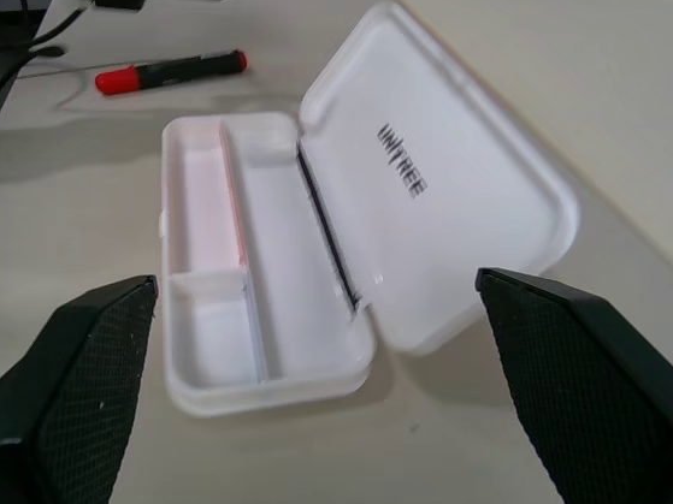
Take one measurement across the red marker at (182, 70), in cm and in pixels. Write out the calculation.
Physical size: about 12.1 cm
Endpoints: (95, 86), (246, 59)
Apparent size = sqrt((246 - 95)^2 + (86 - 59)^2) = 153 px
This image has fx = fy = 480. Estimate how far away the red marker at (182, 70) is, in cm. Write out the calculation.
Distance = focal length * physical size / apparent size = 480 * 12.1 / 153 = 38.0 cm
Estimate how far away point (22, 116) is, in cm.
35.7
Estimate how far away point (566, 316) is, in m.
0.073
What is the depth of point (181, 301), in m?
0.240
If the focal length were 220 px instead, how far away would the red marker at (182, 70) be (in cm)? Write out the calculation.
Distance = focal length * physical size / apparent size = 220 * 12.1 / 153 = 17.4 cm
